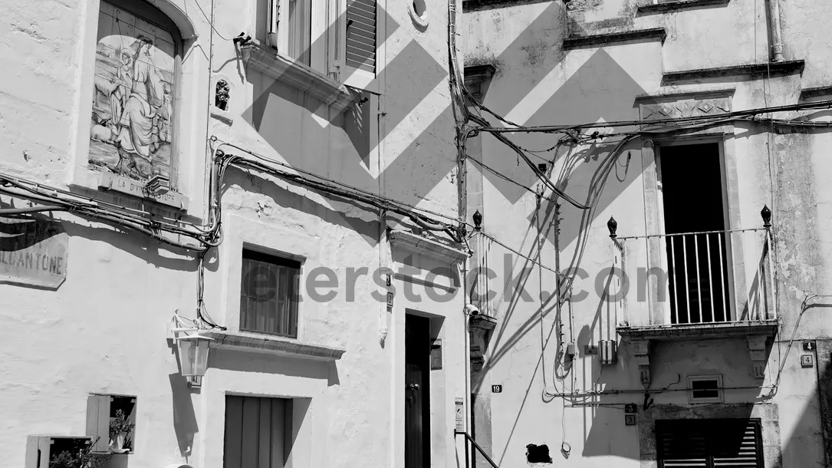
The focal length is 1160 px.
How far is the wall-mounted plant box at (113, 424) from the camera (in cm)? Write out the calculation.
Opposite edges: (109, 394), (109, 454)
Physical size ≈ 30.4 cm
Apparent size = 454 − 394 = 60 px
Depth = focal length × physical size ÷ apparent size = 1160 × 30.4 ÷ 60 = 587.7 cm
